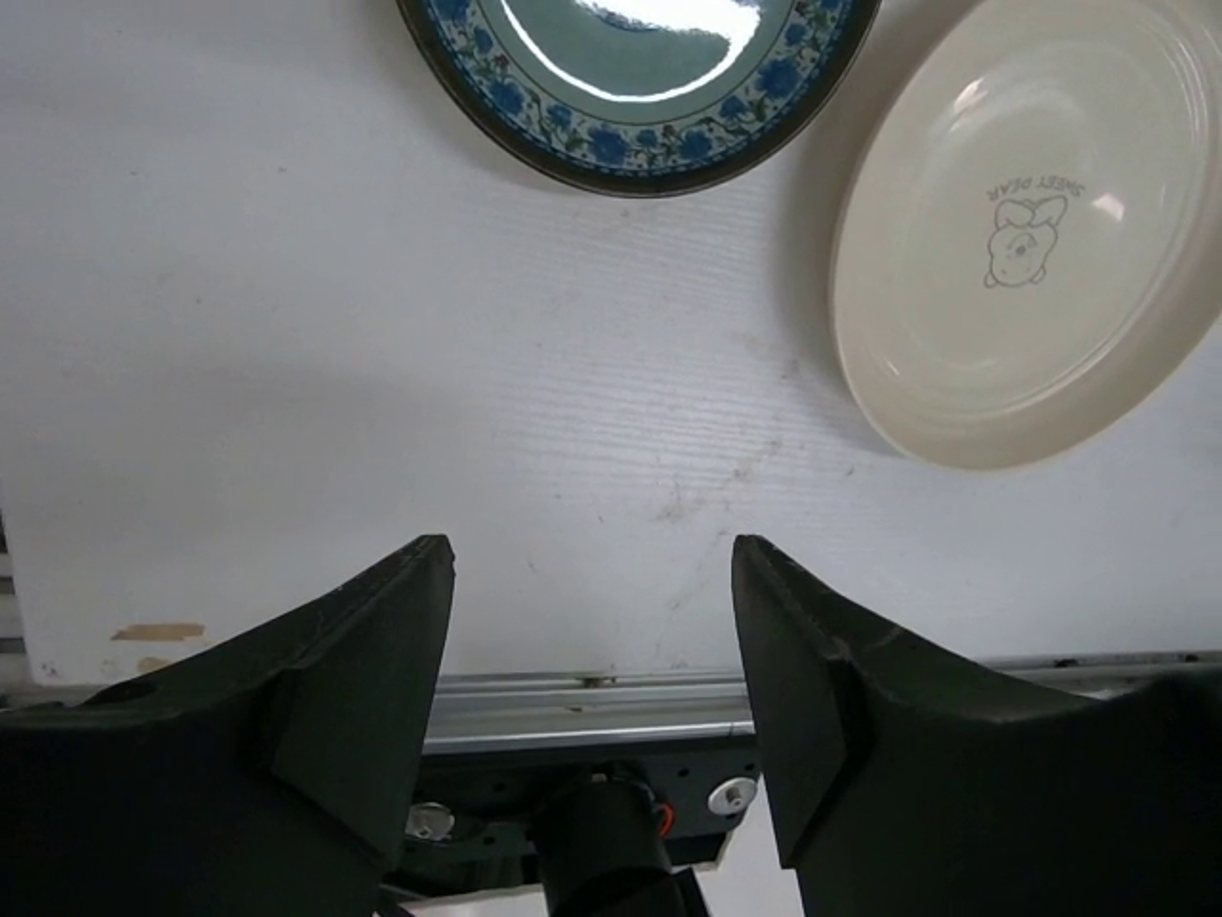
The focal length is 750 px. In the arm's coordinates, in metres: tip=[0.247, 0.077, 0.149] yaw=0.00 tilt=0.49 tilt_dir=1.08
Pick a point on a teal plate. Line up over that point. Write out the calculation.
Teal plate: pixel (631, 77)
Where the gripper would land: (506, 347)
Gap right in the image ~ 0.043 m
Gap up in the image ~ 0.087 m
Image right, in the arm's axes = (cos(yaw), sin(yaw)) = (cos(0.00), sin(0.00)) = (1.000, 0.000)
Image up, in the arm's axes = (-sin(yaw), cos(yaw)) = (0.000, 1.000)
Move = gap right * image right + gap up * image up = 0.043 * (1.000, 0.000) + 0.087 * (0.000, 1.000) = (0.043, 0.087) m
Target = tip + move = (0.247, 0.077) + (0.043, 0.087) = (0.290, 0.164) m
Length of the move = sqrt(0.043**2 + 0.087**2) = 0.097 m
Lined up to begin with (within 0.02 m)? 0.097 >= 0.02, so no
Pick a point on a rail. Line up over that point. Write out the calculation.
Rail: pixel (592, 688)
Where the gripper would land: (506, 347)
Gap right in the image ~ 0.030 m
Gap up in the image ~ -0.177 m
Image right, in the arm's axes = (cos(yaw), sin(yaw)) = (cos(0.00), sin(0.00)) = (1.000, 0.000)
Image up, in the arm's axes = (-sin(yaw), cos(yaw)) = (0.000, 1.000)
Move = gap right * image right + gap up * image up = 0.030 * (1.000, 0.000) + (-0.177) * (0.000, 1.000) = (0.030, -0.177) m
Target = tip + move = (0.247, 0.077) + (0.030, -0.177) = (0.277, -0.100) m
Length of the move = sqrt(0.030**2 + (-0.177)**2) = 0.180 m
Lined up to begin with (within 0.02 m)? 0.180 >= 0.02, so no
